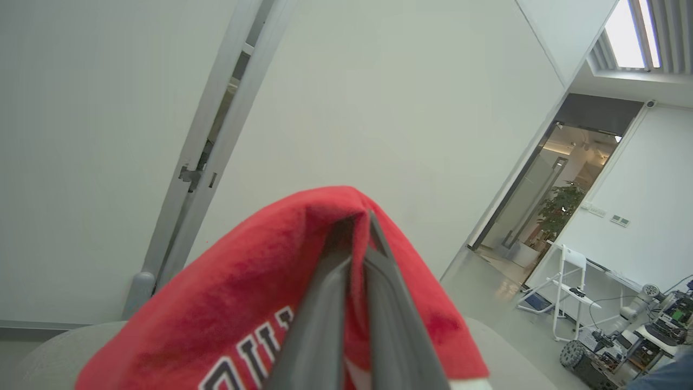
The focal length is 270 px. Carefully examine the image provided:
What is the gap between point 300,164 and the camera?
636mm

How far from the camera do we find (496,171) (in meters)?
1.004

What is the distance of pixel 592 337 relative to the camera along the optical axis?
2.013 metres

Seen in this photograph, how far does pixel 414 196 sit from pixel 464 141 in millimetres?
240

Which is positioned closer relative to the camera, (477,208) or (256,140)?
(256,140)

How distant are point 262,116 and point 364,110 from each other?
0.792 ft

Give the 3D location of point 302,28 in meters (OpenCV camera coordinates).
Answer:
(-0.085, -0.321, 0.509)

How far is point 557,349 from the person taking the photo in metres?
2.316

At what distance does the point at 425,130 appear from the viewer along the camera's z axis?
29.83 inches

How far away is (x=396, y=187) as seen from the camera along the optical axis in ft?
2.647

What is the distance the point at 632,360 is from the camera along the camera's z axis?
173.7 cm

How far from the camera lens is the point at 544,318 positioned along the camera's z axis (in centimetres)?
289.8

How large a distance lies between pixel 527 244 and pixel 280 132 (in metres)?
4.463

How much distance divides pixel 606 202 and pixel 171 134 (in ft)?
14.239

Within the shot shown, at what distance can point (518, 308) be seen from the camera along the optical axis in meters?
2.858

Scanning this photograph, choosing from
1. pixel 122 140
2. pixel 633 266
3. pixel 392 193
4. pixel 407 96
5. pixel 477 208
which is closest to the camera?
pixel 122 140

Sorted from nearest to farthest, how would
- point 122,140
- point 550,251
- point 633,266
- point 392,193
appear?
point 122,140
point 392,193
point 633,266
point 550,251

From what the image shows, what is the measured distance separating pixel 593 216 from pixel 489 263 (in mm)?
1466

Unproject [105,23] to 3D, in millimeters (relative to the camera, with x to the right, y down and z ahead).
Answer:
(-369, -263, 385)

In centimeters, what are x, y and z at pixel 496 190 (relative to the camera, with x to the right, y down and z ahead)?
(60.0, -1.6, 105.5)

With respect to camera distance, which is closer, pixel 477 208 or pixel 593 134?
pixel 477 208

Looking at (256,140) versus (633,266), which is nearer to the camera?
(256,140)

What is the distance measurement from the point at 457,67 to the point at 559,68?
0.508 metres
